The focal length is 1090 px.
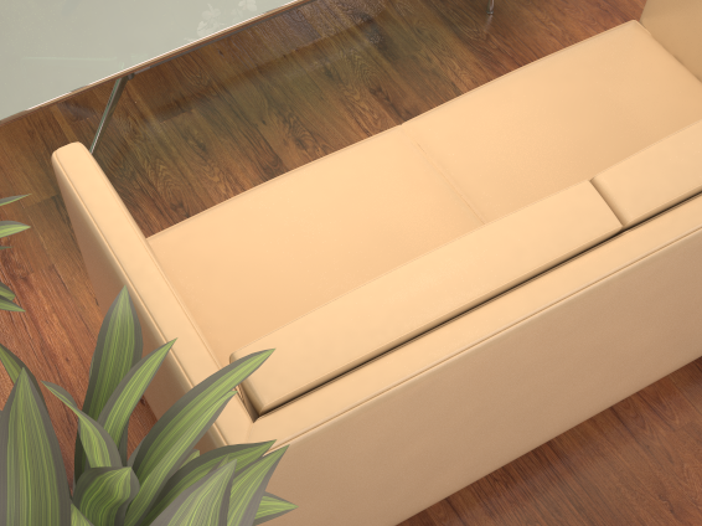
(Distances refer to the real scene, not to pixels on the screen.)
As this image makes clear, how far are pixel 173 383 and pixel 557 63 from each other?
1484 mm

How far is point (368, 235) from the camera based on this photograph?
2.62 meters

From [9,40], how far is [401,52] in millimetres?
1309

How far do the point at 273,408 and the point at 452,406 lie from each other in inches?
14.9

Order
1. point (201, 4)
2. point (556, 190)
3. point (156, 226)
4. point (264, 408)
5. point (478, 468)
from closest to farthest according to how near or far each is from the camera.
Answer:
point (264, 408) < point (478, 468) < point (556, 190) < point (201, 4) < point (156, 226)

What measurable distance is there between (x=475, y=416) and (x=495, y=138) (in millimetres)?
872

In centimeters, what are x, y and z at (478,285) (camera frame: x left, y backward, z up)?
(-23, -205, -4)

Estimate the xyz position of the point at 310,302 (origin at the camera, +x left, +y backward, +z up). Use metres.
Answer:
(0.09, -2.51, -0.09)

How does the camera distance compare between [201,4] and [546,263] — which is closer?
[546,263]

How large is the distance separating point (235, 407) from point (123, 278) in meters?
0.37

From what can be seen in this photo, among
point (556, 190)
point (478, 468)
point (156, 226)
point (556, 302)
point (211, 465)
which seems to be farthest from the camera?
point (156, 226)

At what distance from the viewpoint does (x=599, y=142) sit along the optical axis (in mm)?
2803

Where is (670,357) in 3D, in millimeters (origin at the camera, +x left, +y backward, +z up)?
(-746, -2592, -224)

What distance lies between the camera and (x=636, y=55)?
300 cm

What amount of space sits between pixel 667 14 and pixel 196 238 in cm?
140

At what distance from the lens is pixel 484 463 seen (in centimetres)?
245

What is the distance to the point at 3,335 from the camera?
2954 millimetres

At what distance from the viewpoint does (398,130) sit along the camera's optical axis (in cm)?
285

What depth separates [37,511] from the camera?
0.80 m

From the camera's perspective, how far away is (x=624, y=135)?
111 inches

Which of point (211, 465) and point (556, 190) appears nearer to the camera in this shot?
point (211, 465)

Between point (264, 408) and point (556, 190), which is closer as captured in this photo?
point (264, 408)

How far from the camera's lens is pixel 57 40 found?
283 cm
